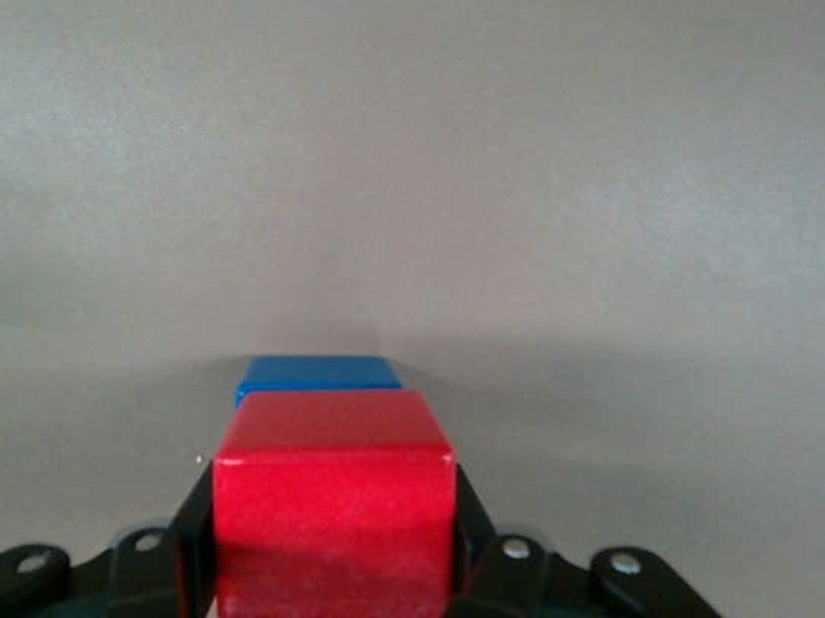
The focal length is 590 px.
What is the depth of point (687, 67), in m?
0.23
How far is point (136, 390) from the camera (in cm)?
21.2
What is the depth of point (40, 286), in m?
0.21
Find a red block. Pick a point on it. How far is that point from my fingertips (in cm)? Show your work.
Where the fingertips would meet: at (342, 493), depth ≈ 16.4 cm
Red block: at (335, 481), depth ≈ 12.4 cm
Ahead = object depth − fingertip depth = 12.4 − 16.4 = -4.0 cm
Right of the fingertips ≈ 0.1 cm
Down from the fingertips ≈ -1.7 cm
Straight-line distance = √(ahead² + right² + down²) = √((-4.0)² + 0.1² + (-1.7)²) = 4.3 cm
